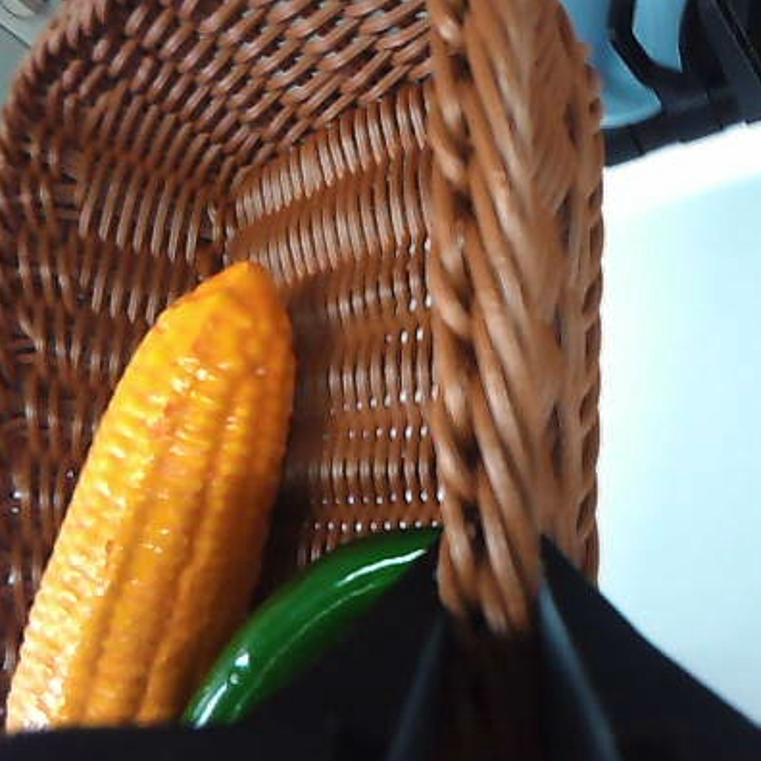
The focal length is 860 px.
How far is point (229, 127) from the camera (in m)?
0.250
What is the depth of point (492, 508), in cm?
10.8
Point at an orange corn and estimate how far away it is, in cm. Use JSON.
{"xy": [154, 564], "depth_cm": 19.6}
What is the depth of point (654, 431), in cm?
39.7
